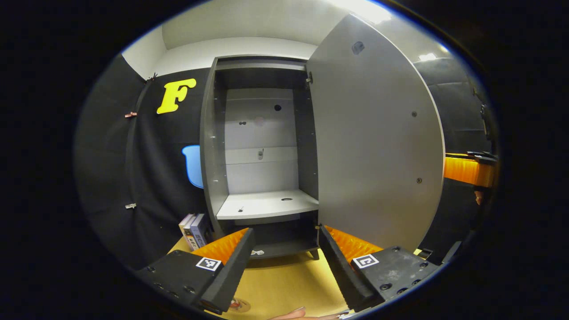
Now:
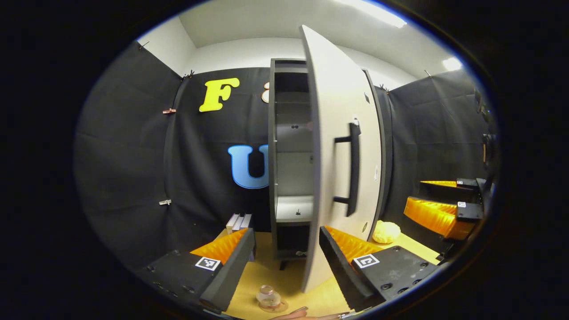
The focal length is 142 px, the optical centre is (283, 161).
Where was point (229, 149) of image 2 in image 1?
[183, 149]
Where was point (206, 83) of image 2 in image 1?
[165, 85]
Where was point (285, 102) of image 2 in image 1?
[233, 100]
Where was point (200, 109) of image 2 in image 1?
[157, 111]
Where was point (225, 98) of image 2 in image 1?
[181, 98]
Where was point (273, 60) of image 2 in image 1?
[216, 59]
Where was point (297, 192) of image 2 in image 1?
[244, 189]
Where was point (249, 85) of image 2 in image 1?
[204, 85]
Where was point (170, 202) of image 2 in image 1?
[134, 205]
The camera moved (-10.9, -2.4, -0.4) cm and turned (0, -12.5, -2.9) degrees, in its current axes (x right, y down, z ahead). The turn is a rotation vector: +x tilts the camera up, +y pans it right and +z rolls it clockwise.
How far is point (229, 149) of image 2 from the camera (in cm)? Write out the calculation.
Match in image 1: (183, 149)
Lens distortion: too large to triangulate
Depth ≈ 83.7 cm
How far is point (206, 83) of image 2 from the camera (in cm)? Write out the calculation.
Match in image 1: (165, 85)
Lens distortion: too large to triangulate
Depth ≈ 82.0 cm
